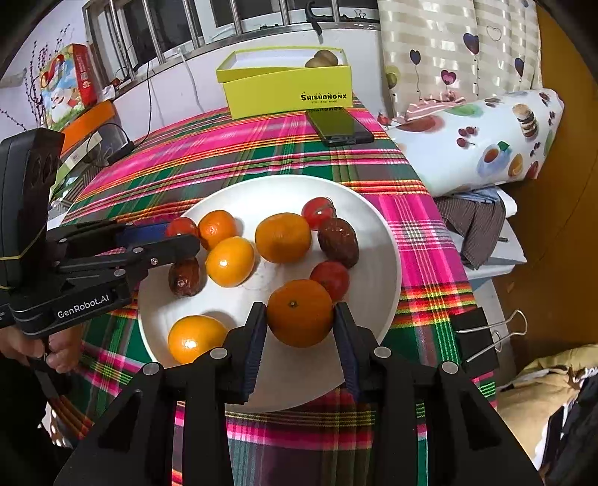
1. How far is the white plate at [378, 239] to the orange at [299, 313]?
roughly 8.2 cm
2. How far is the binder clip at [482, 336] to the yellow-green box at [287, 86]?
roughly 49.5 cm
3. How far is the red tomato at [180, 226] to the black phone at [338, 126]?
roughly 27.8 cm
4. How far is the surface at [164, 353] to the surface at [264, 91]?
roughly 48.0 cm
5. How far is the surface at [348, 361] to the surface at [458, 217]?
roughly 51.9 cm
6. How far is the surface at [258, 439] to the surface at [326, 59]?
roughly 57.8 cm
